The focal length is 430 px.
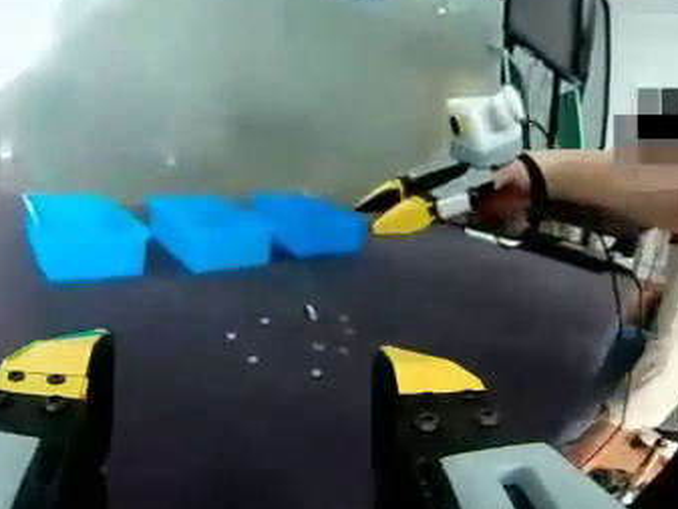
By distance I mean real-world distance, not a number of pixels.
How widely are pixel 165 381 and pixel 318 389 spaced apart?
0.110 meters

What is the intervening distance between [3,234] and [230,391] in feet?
1.239

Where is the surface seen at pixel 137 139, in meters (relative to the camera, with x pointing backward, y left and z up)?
(-0.659, 0.345, 0.192)

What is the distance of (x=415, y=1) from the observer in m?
1.023

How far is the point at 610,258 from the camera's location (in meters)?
0.697

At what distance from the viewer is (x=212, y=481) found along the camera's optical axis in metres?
0.203

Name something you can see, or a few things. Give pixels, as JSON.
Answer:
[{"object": "frosted glass partition", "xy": [200, 1]}]

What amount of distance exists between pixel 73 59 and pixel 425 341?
64.4 cm

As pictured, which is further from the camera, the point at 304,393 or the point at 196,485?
the point at 304,393

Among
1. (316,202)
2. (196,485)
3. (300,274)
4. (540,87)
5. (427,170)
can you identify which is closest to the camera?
(196,485)

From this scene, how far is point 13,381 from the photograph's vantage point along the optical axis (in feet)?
0.235

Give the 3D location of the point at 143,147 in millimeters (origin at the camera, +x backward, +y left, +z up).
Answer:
(-672, 339, 180)

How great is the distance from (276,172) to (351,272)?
0.419 metres

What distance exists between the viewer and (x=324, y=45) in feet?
2.831

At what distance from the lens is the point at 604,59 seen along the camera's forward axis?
297.8 centimetres

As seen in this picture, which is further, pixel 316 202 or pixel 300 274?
pixel 316 202

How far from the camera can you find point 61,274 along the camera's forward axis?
1.157ft

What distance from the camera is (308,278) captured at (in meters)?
0.516
